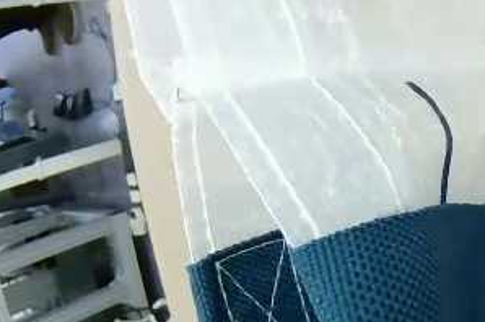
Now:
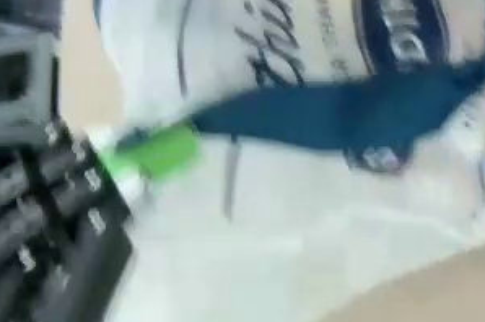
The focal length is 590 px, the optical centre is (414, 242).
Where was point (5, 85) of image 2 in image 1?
[91, 272]
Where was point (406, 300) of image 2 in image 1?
out of view
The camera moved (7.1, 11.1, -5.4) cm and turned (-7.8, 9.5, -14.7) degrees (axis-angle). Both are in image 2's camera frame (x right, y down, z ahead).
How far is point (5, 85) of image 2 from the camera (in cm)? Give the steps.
In image 1: (91, 272)
Lens distortion: too large to triangulate
Depth by eye ~ 206.3 cm
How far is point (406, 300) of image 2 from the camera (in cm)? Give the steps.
In image 1: out of view, so can't triangulate
Depth by eye ~ 49.6 cm
